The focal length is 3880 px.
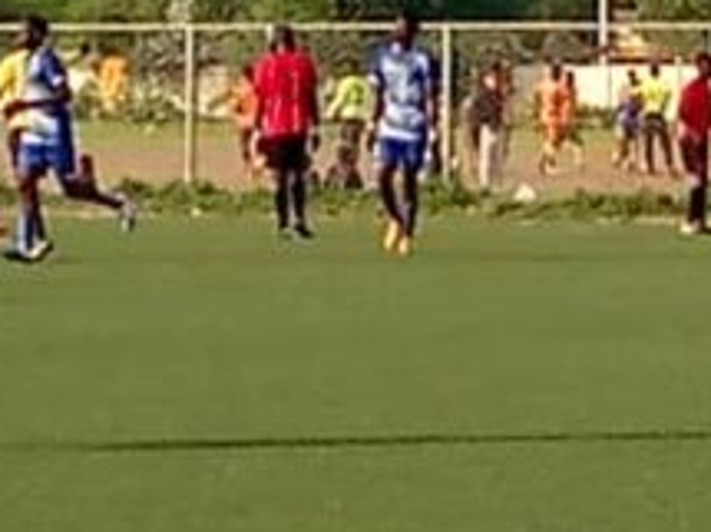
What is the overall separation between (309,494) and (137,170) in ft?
106

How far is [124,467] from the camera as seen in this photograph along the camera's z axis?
46.5 ft

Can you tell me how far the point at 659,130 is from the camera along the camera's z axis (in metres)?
46.4

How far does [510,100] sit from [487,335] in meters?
25.1

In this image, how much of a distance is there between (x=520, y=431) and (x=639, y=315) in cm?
740

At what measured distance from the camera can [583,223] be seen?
37354 mm

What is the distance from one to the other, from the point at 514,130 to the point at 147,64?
15.6 feet

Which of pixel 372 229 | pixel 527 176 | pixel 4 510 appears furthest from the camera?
pixel 527 176

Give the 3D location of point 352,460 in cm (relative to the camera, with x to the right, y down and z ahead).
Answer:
(-1, 73, 1446)

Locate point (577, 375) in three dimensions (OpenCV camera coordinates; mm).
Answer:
(1046, 516, 18372)

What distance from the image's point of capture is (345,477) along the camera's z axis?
13.9 m

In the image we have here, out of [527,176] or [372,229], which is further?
[527,176]

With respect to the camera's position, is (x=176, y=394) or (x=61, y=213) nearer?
(x=176, y=394)

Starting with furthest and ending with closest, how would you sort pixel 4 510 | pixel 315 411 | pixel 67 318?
pixel 67 318 → pixel 315 411 → pixel 4 510

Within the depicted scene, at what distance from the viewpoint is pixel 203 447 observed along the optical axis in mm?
14874

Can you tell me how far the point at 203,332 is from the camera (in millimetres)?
21122

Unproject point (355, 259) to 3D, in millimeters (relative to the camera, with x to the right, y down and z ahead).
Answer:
(0, -50, 29222)

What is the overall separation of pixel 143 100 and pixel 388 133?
65.6ft

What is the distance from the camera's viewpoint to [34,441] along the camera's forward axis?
49.5 ft

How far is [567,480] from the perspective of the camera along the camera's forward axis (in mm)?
13763

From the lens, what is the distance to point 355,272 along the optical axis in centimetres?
2731

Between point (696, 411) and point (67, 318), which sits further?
point (67, 318)

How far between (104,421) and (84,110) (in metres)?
31.8
